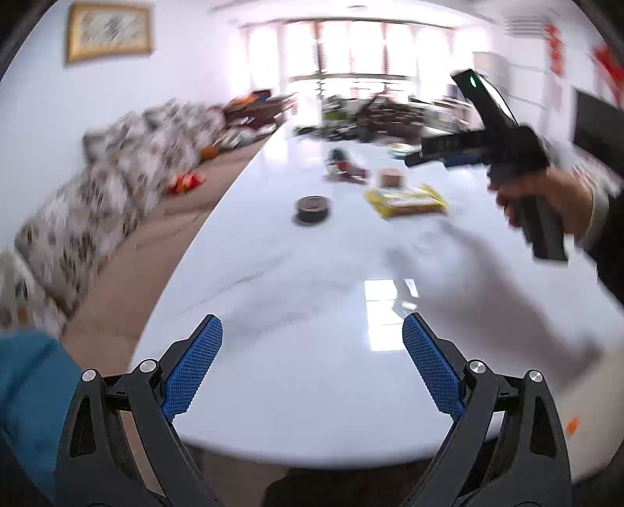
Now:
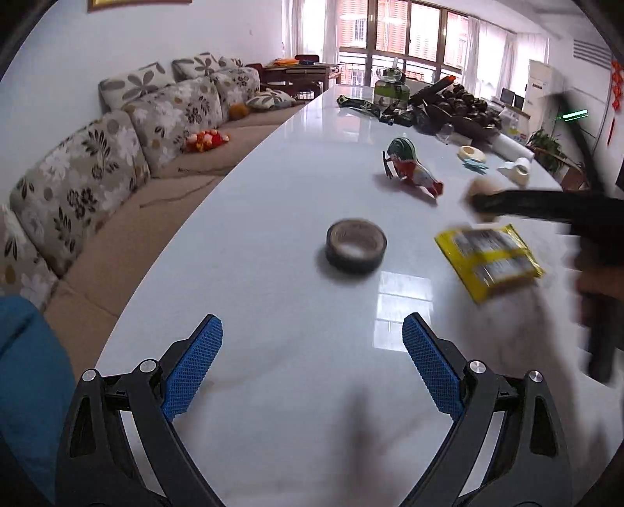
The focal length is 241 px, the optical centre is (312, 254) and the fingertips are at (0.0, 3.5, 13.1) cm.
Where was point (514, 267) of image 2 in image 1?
[417, 201]
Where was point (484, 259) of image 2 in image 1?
[392, 199]
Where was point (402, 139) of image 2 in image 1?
[338, 148]
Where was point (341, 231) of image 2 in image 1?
[304, 203]
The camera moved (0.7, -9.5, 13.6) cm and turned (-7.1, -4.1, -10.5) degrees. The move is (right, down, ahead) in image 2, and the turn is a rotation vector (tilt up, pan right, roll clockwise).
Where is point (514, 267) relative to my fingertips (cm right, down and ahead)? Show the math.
Match in image 1: (417, 201)
Lens distortion: too large to triangulate
Depth: about 16.6 cm
Right of the camera: about 19.0 cm
Down from the camera: about 1.2 cm
Offset = (right, down, depth) - fingertips = (19.0, 1.2, 16.6) - (0.0, 3.5, 13.1) = (19.0, -2.3, 3.5) cm
Would closing now pinch that exact spot? no
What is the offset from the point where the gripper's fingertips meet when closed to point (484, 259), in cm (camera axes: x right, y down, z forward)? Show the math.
Match in image 1: (392, 199)
Lens distortion: noticeable, but triangulation still works here
Without the rotation = (392, 199) rotated by (7.1, 4.1, 10.5) degrees = (427, 183)
Disparity in y = 183 - 259 = -76 px
Pixels from centre = 183 - 254 = -71 px
Depth = (focal length * move down - pixels from centre * move ahead) / disparity = (241 * (-9.5) - (-71) * 13.6) / (-76) = (-2289.5 - (-965.6)) / (-76) = -1323.9 / (-76) = 17.4 cm
Right of the camera: about 15.2 cm
Down from the camera: about 0.5 cm
Offset = (right, down, depth) - fingertips = (15.2, 0.5, 17.4) - (0.0, 3.5, 13.1) = (15.2, -3.0, 4.3) cm
Would closing now pinch that exact spot? no
